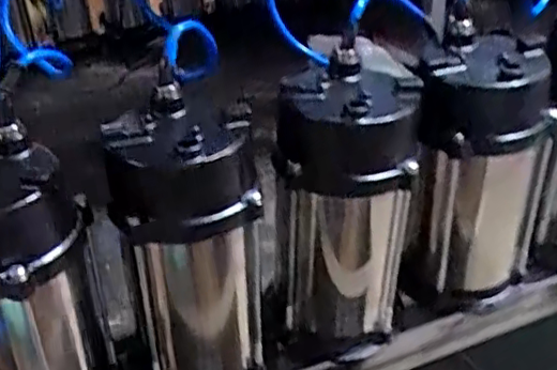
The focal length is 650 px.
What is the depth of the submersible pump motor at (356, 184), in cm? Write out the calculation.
Endpoints: (342, 43), (316, 358)
Physical size ≈ 29.0 cm
Size in pixels = √((342 - 316)² + (358 - 43)²) = 316 px
Depth = focal length · physical size / size in pixels = 650 · 29.0 / 316 = 59.7 cm
